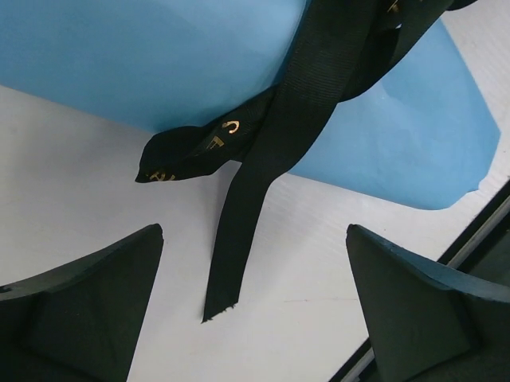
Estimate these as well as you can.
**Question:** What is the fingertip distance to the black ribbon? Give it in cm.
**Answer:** 8.9 cm

